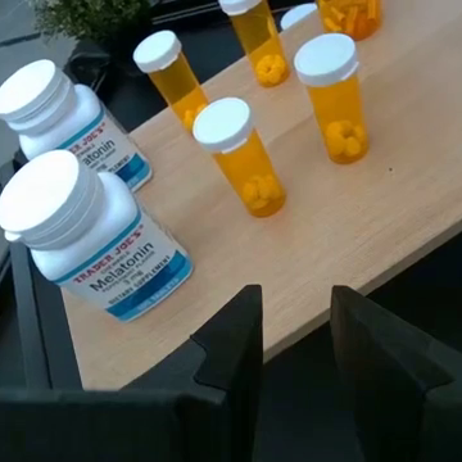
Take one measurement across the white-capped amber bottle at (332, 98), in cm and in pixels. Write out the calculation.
True span ≈ 6.5 cm
Opposite edges: (321, 34), (343, 163)
Apparent span = √((343 − 321)² + (163 − 34)²) = 131 px
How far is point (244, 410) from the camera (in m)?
0.075
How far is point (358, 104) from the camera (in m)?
0.196
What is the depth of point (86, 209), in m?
0.158
